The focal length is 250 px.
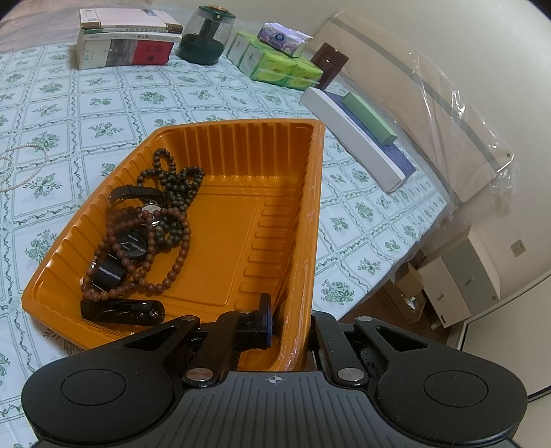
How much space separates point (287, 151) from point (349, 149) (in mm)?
388

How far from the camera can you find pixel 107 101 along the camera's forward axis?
12.16 inches

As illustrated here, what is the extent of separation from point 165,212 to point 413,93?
1.562m

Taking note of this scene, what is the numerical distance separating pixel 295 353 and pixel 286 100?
63.3 centimetres

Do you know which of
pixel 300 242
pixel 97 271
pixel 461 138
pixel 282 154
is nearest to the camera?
pixel 300 242

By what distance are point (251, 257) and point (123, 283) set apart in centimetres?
11.1

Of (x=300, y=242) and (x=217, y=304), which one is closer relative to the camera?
(x=300, y=242)

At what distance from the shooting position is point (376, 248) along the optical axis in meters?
0.428

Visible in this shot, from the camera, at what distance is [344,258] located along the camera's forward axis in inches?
14.77

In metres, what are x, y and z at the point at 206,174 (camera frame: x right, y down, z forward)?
(-0.084, -0.079, 0.302)

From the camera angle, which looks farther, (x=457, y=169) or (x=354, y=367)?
(x=457, y=169)

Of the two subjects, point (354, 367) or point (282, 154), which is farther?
point (282, 154)

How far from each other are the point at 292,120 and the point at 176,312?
0.219m

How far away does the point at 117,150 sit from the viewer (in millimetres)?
274

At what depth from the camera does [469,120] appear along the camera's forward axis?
1.017 metres

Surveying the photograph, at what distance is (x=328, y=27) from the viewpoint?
137.4 cm

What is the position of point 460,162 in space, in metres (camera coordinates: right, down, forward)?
(1.021, -0.424, 1.114)

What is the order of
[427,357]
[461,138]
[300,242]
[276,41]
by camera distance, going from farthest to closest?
[461,138], [276,41], [300,242], [427,357]

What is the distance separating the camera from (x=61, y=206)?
199 millimetres

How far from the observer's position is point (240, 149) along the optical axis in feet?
0.924

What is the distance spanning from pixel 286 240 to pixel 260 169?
0.110m

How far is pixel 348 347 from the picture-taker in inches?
2.66

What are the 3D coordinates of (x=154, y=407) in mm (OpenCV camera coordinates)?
(-26, 36, 42)
